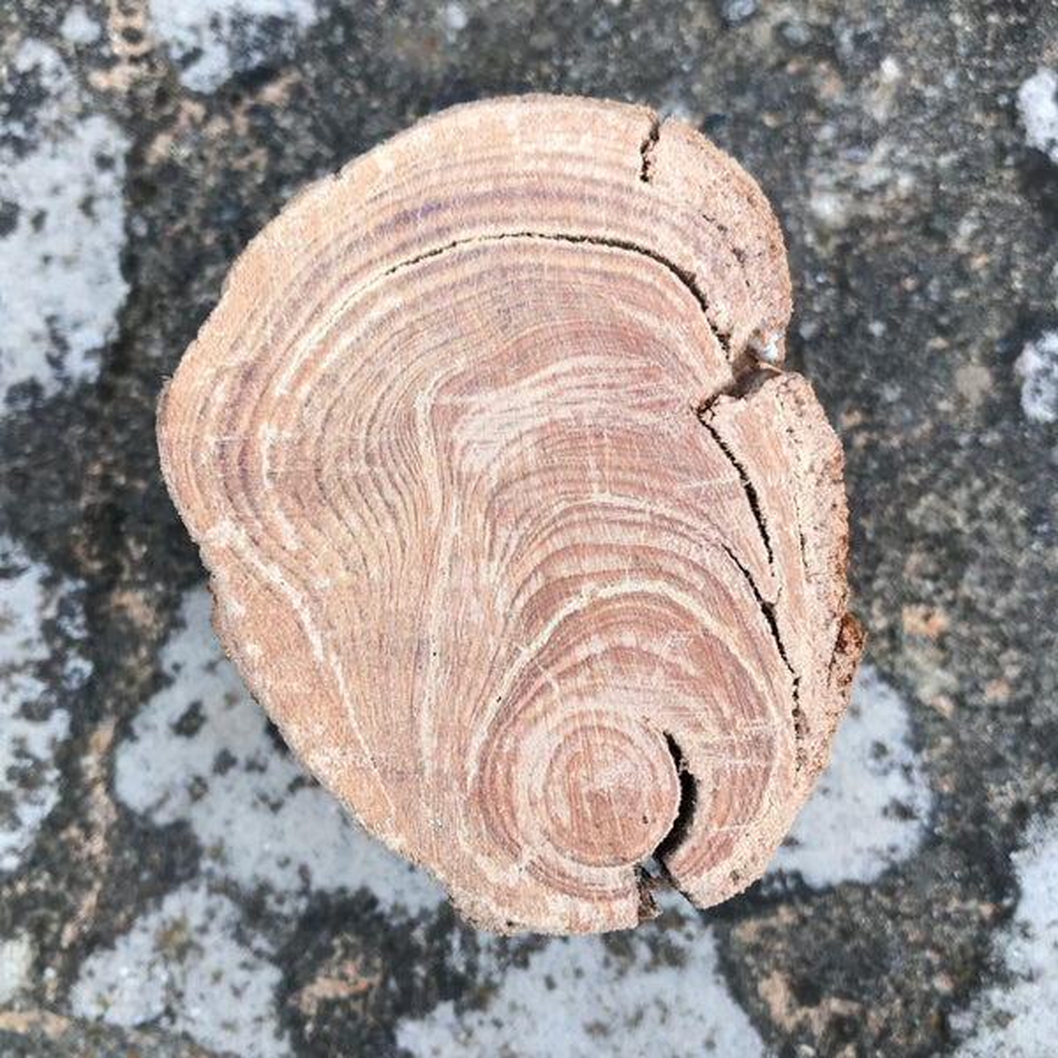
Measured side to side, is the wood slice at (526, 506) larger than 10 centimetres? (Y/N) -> N
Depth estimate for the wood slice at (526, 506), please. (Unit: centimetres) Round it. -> 14 centimetres or so.
